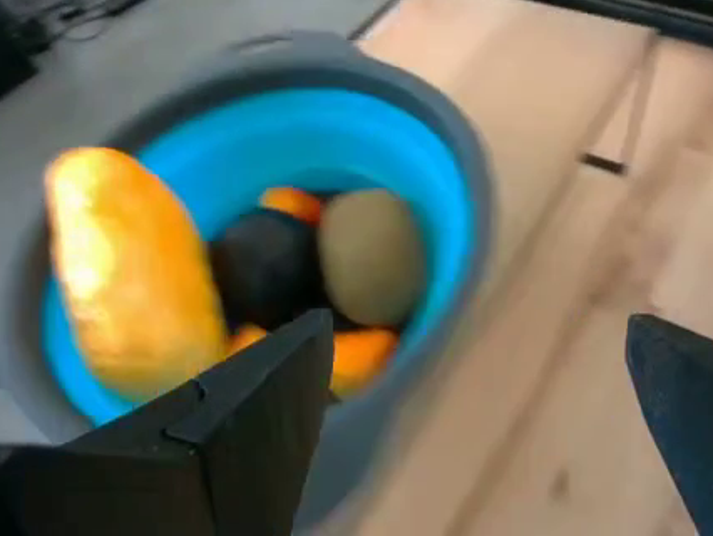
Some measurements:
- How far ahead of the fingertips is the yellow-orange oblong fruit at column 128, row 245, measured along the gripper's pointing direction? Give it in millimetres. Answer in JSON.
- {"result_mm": 97}
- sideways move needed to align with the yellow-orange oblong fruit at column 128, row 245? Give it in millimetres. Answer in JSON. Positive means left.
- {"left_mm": 127}
